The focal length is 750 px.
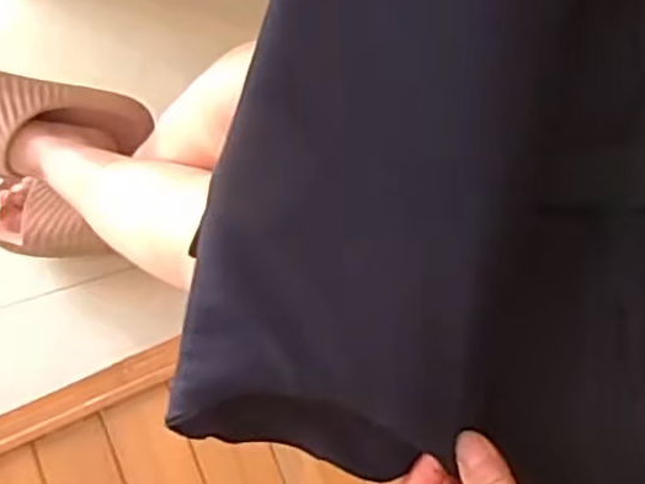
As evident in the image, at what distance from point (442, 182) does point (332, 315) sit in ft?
0.300

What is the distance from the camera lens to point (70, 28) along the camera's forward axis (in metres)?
0.879

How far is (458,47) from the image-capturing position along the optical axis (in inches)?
15.34

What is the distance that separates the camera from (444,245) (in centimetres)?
39.3

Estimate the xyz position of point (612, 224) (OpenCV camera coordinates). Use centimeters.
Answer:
(15.5, -1.0, 38.8)

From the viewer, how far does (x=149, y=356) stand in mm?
523

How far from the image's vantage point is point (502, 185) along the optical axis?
0.396m

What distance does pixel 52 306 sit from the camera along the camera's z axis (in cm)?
85.5

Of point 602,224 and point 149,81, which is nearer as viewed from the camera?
point 602,224

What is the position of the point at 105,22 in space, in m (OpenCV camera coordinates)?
(-0.252, -0.258, 0.876)

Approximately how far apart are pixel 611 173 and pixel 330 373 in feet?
0.593

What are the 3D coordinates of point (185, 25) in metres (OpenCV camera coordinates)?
(-0.159, -0.255, 0.870)

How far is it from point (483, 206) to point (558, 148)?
51 mm

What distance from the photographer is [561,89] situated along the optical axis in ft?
1.281

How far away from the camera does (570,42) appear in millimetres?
387

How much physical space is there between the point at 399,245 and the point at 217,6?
1.898ft

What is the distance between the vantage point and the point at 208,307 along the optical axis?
14.45 inches

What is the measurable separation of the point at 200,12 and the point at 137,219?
38.8 cm

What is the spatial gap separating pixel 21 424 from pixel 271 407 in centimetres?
22.4

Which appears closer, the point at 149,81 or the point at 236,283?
the point at 236,283
